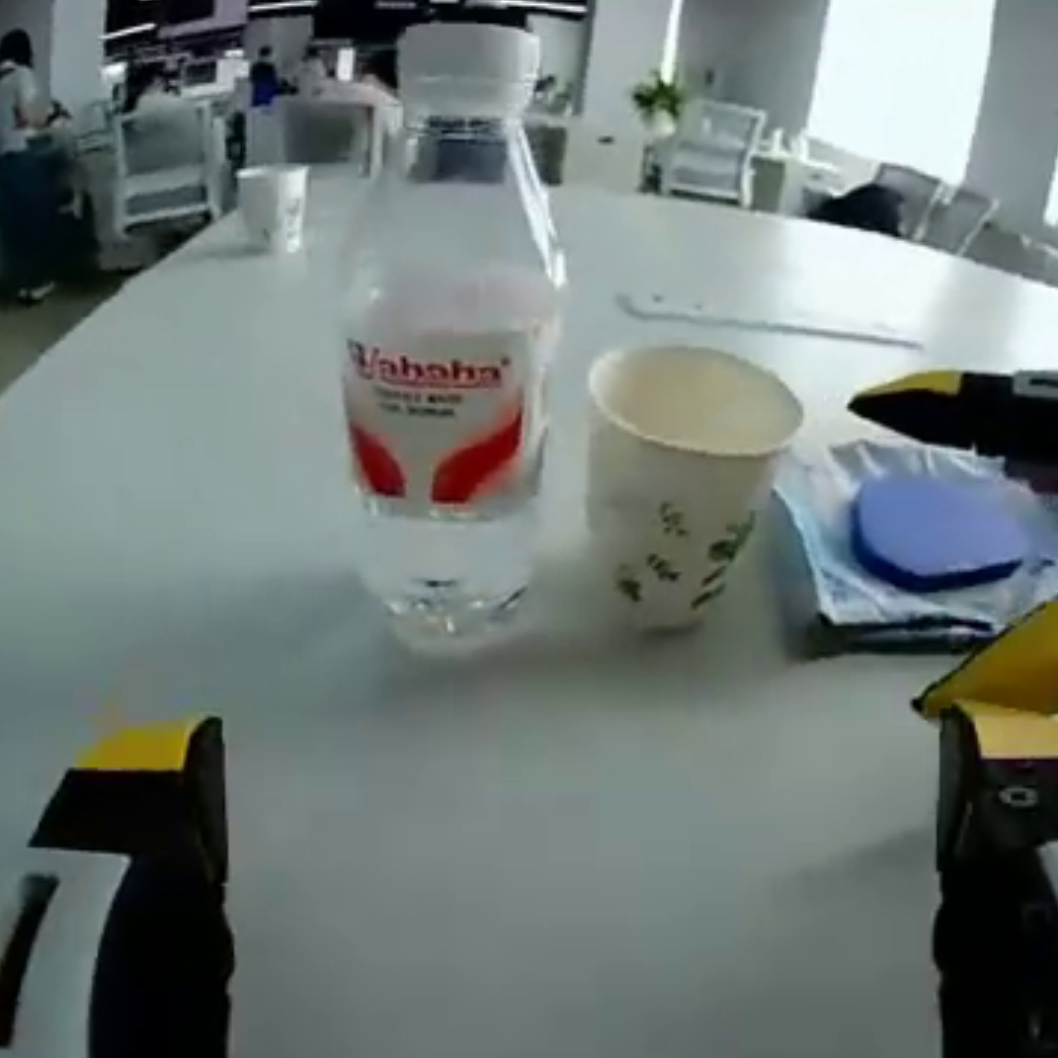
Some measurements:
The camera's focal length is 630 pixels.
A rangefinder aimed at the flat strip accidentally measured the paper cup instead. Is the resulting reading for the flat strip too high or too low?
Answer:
too low
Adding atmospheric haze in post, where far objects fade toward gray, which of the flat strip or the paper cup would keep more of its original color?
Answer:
the paper cup
